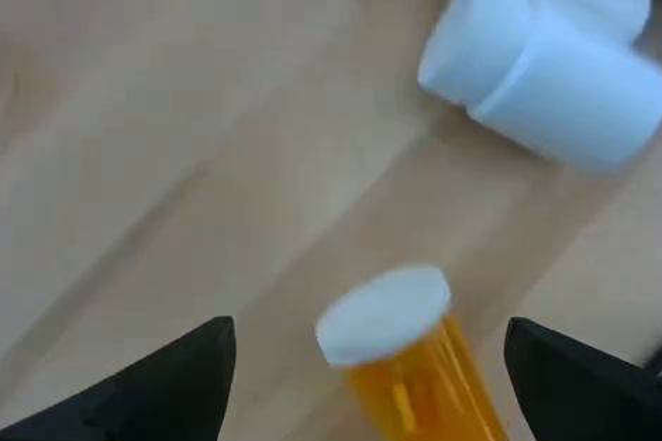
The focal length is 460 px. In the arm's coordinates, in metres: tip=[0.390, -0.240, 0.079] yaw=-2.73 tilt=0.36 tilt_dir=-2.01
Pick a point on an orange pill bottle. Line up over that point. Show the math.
Orange pill bottle: at (390, 338)
Spot straight below the gripper: (300, 284)
Offset right in the image ~ 0.023 m
Offset up in the image ~ -0.013 m
Image right, in the arm's axes = (cos(yaw), sin(yaw)) = (cos(-2.73), sin(-2.73)) = (-0.916, -0.400)
Image up, in the arm's axes = (-sin(yaw), cos(yaw)) = (0.400, -0.916)
Move = offset right * image right + offset up * image up = 0.023 * (-0.916, -0.400) + (-0.013) * (0.400, -0.916) = (-0.026, 0.003) m
Goal = tip + move = (0.390, -0.240) + (-0.026, 0.003) = (0.364, -0.237) m
Length of the move = sqrt((-0.026)**2 + 0.003**2) = 0.026 m
Lined up before the move (within 0.02 m)? 0.026 >= 0.02, so no
